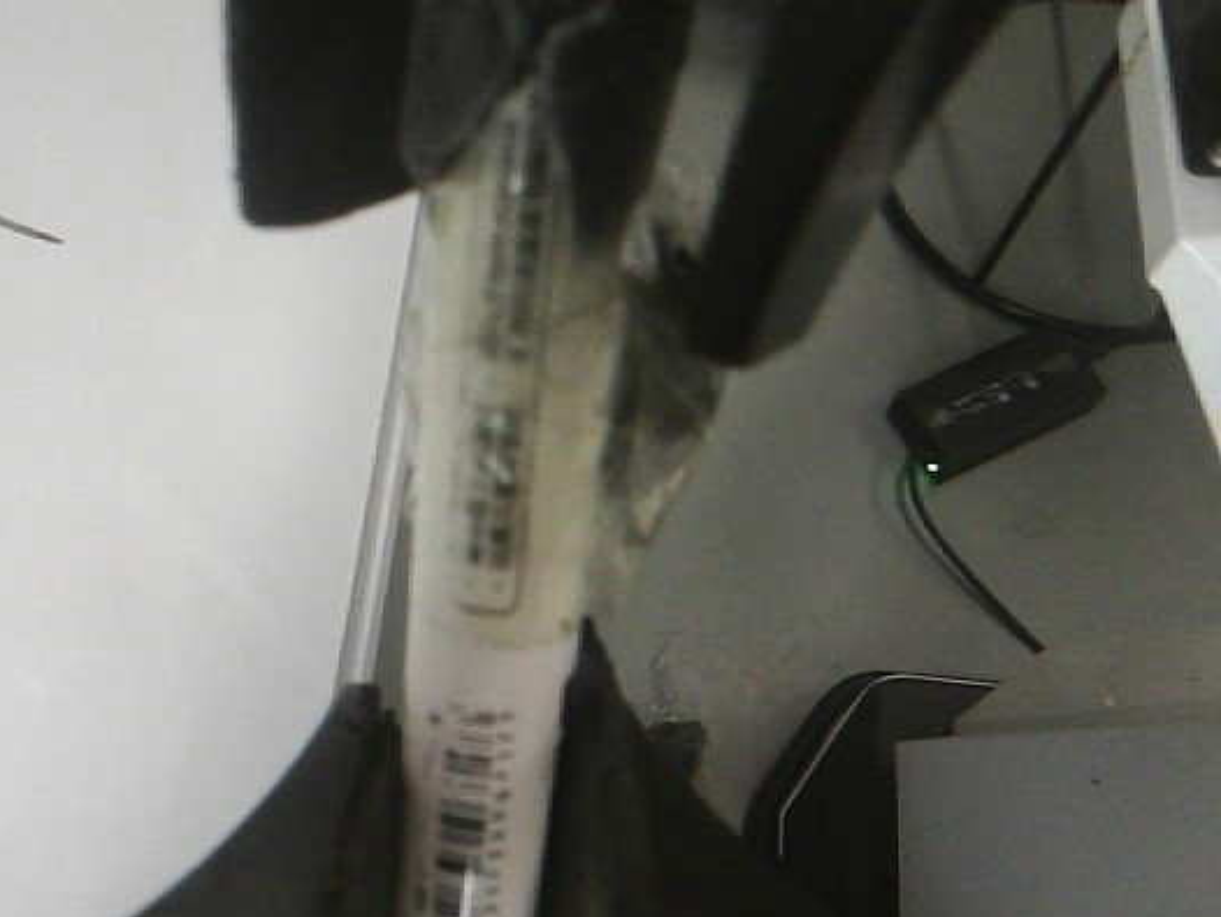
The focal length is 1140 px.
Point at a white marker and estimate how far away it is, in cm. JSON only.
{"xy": [516, 307], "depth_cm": 8.5}
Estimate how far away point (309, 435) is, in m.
0.416
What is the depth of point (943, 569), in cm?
110.2
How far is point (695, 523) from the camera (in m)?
1.139
